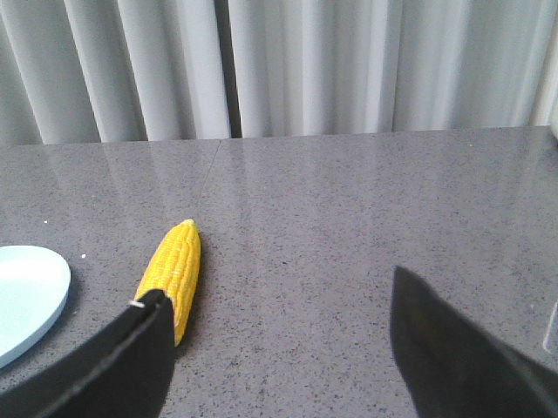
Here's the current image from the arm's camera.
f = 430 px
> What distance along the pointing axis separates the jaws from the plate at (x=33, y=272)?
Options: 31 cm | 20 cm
31 cm
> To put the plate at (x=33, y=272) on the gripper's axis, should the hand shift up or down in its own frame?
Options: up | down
down
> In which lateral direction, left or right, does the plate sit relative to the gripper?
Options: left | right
left
